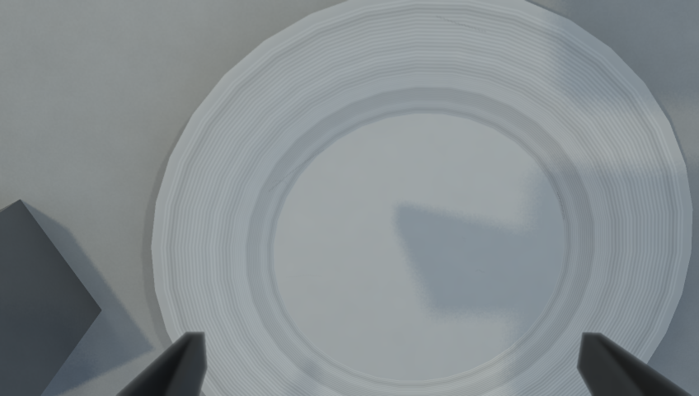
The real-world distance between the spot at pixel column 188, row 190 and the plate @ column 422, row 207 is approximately 8.0 centimeters.
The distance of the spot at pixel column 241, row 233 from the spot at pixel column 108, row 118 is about 5.9 centimeters.
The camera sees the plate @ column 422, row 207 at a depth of 21.4 centimeters.
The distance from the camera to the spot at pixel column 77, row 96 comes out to 20.2 centimeters.
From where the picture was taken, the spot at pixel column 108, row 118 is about 20.5 centimeters away.
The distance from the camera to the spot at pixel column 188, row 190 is 19.9 centimeters.
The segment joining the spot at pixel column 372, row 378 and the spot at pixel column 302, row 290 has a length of 4.6 centimeters.
